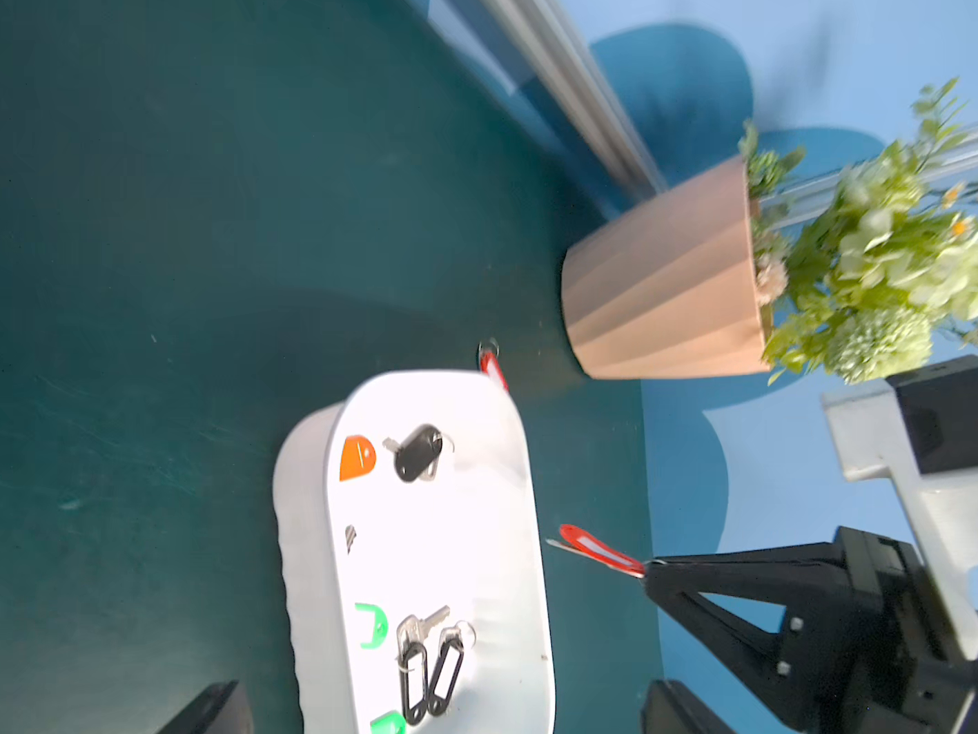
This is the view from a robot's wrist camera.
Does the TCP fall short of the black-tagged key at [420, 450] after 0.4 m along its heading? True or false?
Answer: False
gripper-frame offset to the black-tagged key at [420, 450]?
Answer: Left: 0.017 m / down: 0.068 m / forward: 0.196 m
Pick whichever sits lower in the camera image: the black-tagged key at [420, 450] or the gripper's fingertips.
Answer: The gripper's fingertips
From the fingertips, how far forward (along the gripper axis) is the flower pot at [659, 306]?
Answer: Around 0.359 m
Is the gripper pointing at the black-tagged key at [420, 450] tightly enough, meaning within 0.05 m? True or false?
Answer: False
